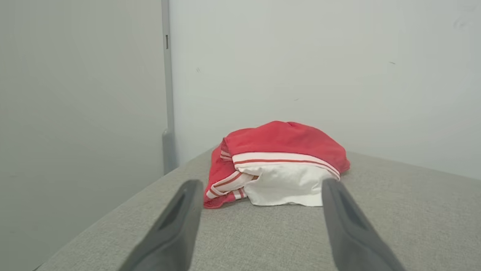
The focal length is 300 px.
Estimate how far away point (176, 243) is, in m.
0.079
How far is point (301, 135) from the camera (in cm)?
41.9
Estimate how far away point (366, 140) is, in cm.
74.1
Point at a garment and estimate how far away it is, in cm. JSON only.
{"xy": [275, 159], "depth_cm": 38.0}
